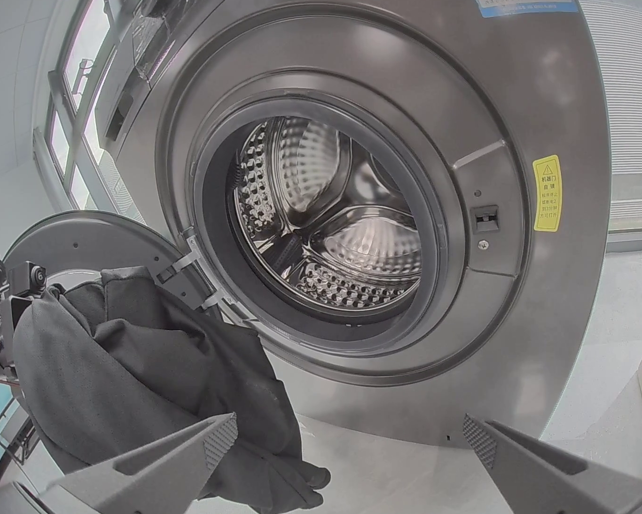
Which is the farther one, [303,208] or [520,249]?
[303,208]

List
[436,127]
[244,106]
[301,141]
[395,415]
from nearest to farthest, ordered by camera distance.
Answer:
[436,127]
[244,106]
[395,415]
[301,141]

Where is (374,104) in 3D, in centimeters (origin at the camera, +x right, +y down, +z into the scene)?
(3.7, -11.3, 16.4)

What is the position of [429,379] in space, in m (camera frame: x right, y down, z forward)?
(0.140, 0.156, 0.269)

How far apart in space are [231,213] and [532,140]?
0.376 meters

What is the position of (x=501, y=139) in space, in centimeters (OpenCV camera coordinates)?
(11.6, -8.2, 13.0)

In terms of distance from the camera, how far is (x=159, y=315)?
206 millimetres

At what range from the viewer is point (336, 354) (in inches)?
13.26

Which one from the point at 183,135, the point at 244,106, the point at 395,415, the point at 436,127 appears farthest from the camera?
the point at 395,415

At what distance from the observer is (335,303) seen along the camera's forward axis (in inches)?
16.60

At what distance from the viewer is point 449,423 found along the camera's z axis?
0.992 ft

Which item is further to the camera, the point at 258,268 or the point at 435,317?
the point at 258,268

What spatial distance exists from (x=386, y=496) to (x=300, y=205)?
2.195 feet

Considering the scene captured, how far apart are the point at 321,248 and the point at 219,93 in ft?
1.479

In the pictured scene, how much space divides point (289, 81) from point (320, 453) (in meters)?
0.663

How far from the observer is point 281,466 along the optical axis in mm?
209

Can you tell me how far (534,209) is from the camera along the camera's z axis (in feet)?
0.440

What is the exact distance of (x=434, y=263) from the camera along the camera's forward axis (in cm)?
19.9

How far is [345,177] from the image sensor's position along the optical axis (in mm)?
495

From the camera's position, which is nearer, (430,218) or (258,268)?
(430,218)

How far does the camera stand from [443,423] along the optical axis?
12.27 inches

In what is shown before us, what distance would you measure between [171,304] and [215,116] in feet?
0.639

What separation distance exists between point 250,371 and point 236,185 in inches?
9.93
